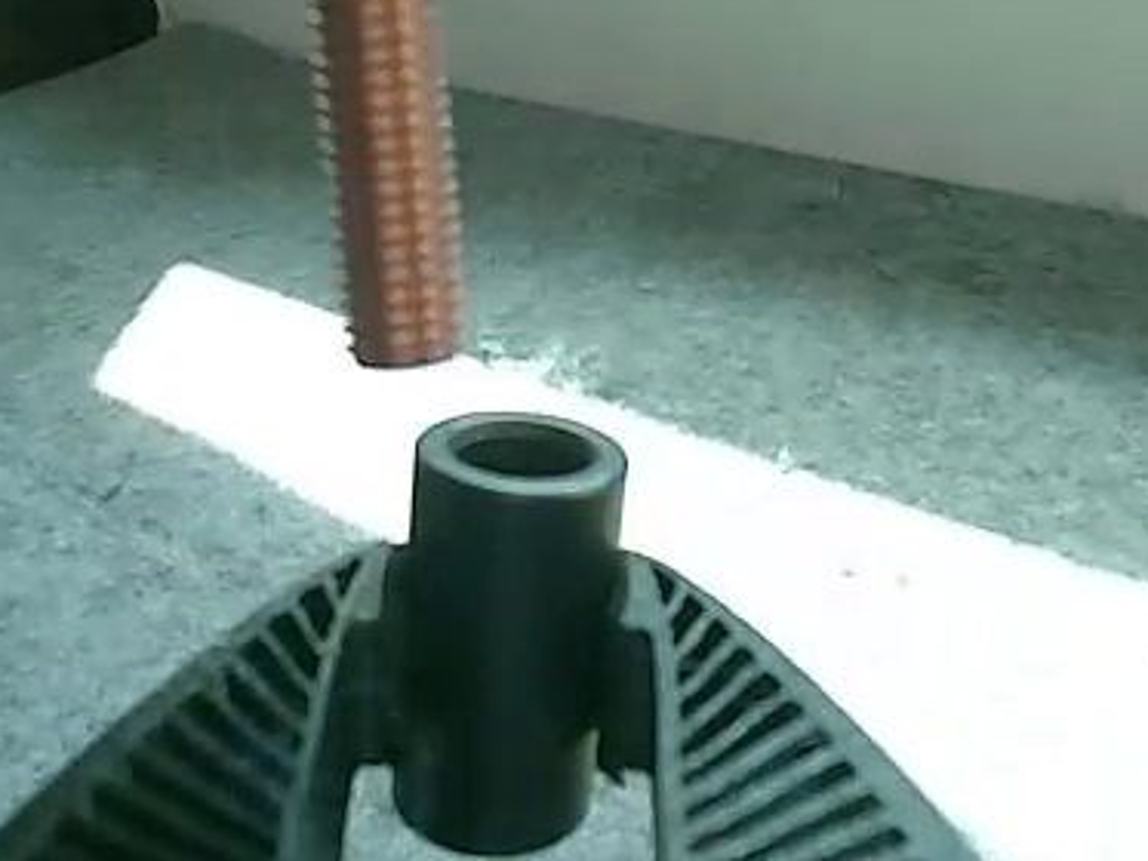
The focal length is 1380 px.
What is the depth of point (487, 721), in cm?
11.7
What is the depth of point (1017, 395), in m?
0.39
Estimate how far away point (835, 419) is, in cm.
38.4
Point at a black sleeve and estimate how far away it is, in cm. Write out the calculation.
Pixel: (518, 616)
Edge pixels: (492, 413), (524, 851)
Apparent span = sqrt((524 - 492)**2 + (851 - 413)**2) = 439 px
Real span ~ 3.8 cm
Distance = focal length * real span / apparent span = 1380 * 3.8 / 439 = 11.9 cm
